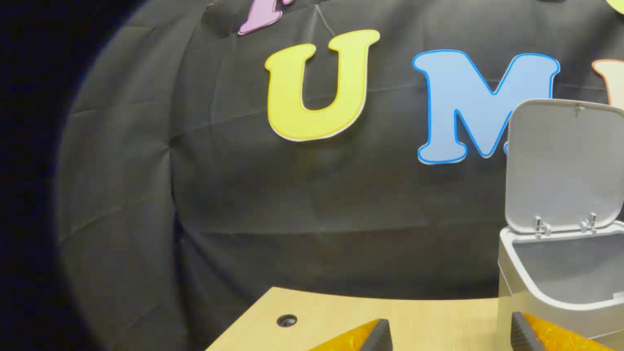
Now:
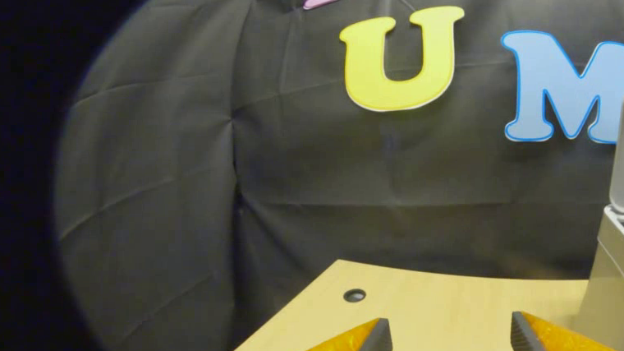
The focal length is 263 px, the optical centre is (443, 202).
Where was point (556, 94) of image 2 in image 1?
[468, 113]
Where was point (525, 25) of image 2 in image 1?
[440, 43]
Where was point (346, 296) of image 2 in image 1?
[279, 321]
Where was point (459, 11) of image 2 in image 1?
[375, 35]
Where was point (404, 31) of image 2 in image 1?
[323, 57]
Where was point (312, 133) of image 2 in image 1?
[239, 163]
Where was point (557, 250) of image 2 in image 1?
[481, 270]
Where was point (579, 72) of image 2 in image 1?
[492, 89]
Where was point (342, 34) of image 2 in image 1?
[267, 63]
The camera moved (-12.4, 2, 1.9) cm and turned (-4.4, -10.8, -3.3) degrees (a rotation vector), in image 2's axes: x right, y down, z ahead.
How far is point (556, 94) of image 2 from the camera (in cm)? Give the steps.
In image 1: (468, 113)
Lens distortion: too large to triangulate
Depth by eye ~ 77.9 cm
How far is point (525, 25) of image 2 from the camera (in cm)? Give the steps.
In image 1: (440, 43)
Lens distortion: too large to triangulate
Depth by eye ~ 71.5 cm
